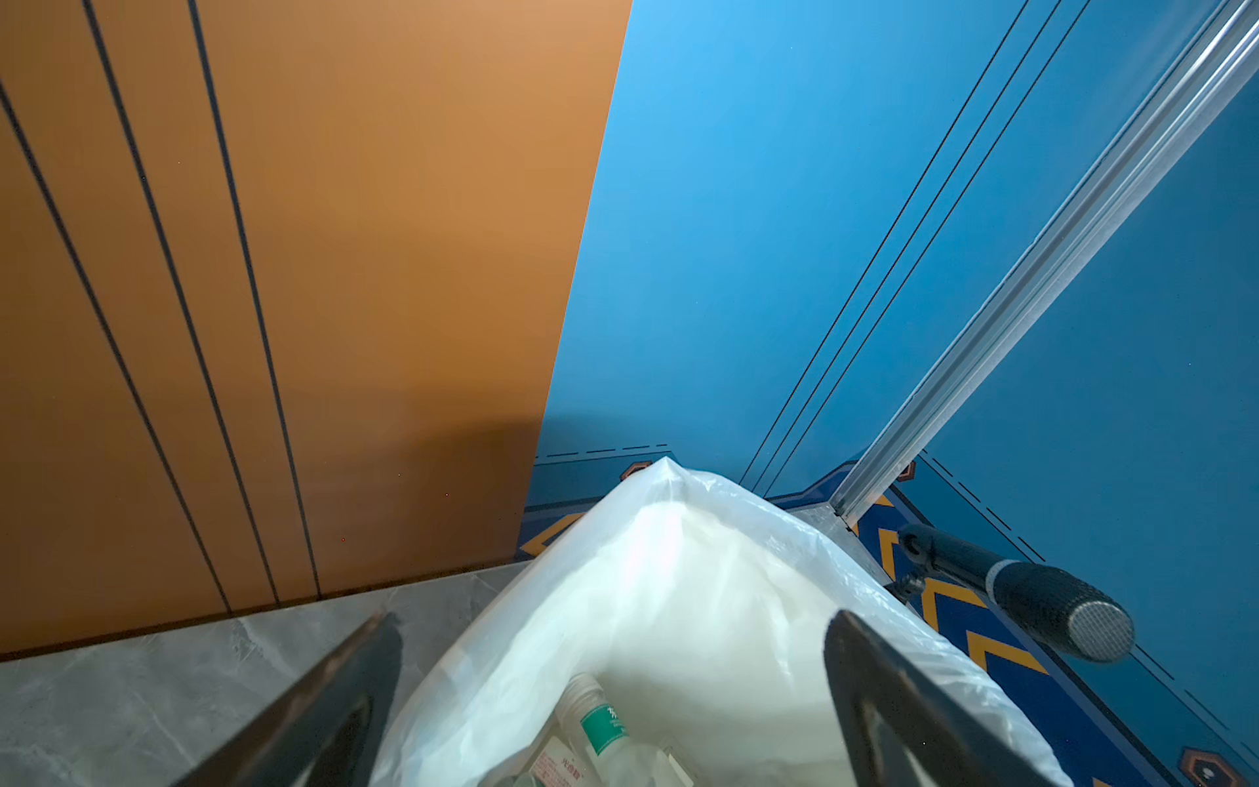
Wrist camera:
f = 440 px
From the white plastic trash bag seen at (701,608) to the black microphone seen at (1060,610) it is 211 mm.
